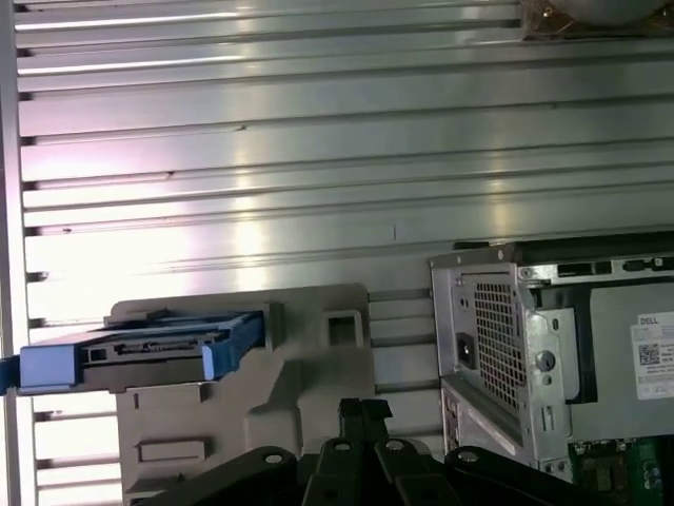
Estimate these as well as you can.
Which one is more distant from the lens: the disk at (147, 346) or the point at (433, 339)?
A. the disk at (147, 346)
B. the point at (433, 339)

B. the point at (433, 339)

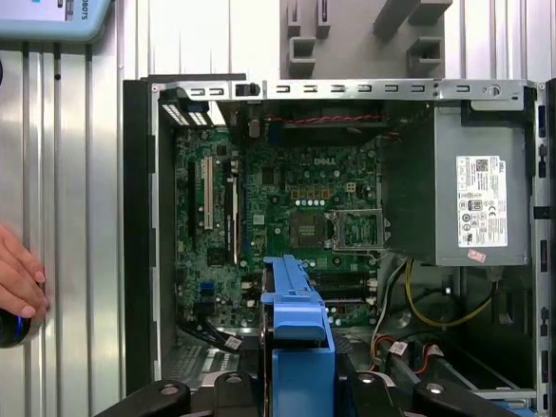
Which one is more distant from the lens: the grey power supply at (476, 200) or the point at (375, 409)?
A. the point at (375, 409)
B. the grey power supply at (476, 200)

B. the grey power supply at (476, 200)

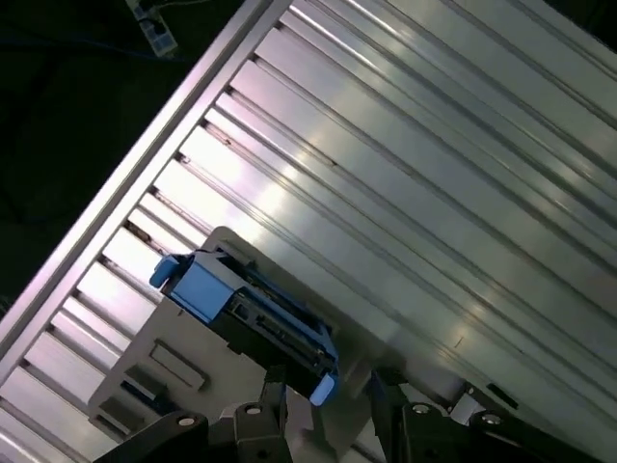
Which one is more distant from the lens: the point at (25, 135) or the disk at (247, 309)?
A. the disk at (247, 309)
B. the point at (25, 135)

B. the point at (25, 135)

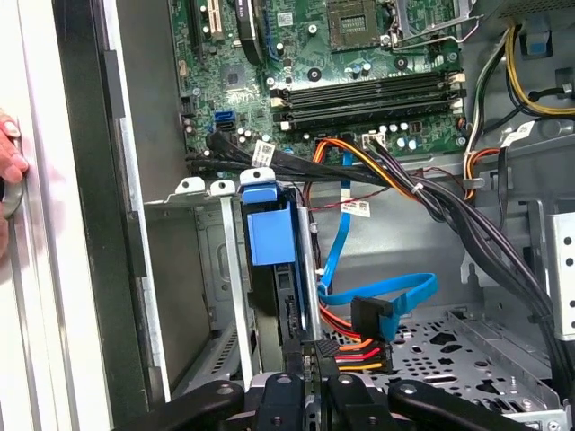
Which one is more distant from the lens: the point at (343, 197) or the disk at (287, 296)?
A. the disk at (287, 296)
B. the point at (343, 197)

B. the point at (343, 197)

